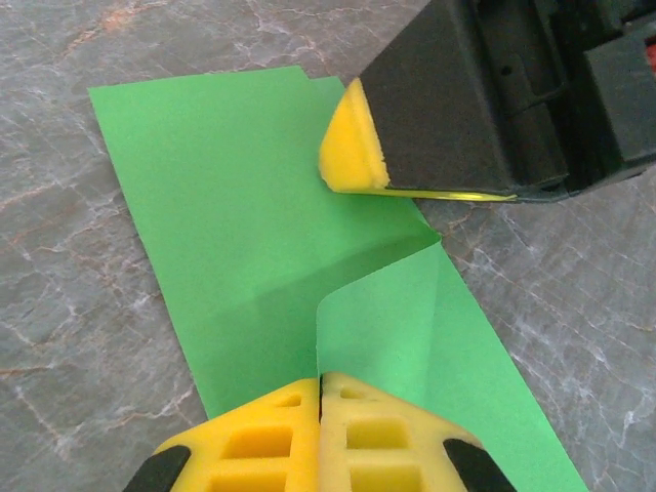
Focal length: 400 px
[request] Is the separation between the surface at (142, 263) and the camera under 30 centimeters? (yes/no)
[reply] yes
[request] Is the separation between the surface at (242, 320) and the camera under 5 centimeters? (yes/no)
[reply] no
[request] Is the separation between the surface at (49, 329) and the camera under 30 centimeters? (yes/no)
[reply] yes
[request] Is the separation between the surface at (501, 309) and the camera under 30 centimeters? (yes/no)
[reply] yes
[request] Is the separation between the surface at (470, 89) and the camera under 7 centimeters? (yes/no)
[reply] no
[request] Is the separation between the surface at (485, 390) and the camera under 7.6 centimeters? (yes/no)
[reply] no
